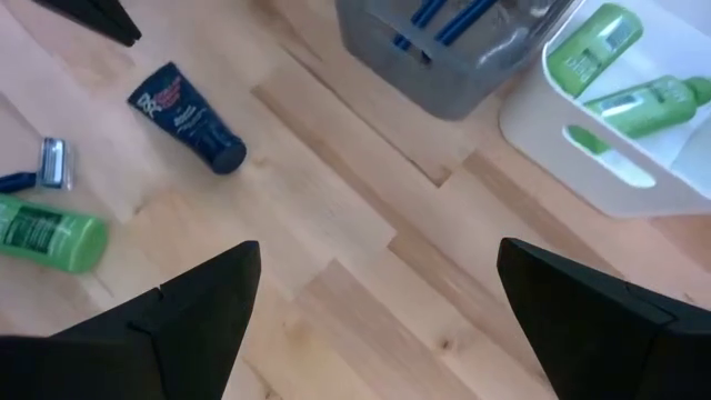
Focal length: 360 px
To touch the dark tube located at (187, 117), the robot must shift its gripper 12.8 centimeters to the left, 2.0 centimeters up and 16.0 centimeters forward.
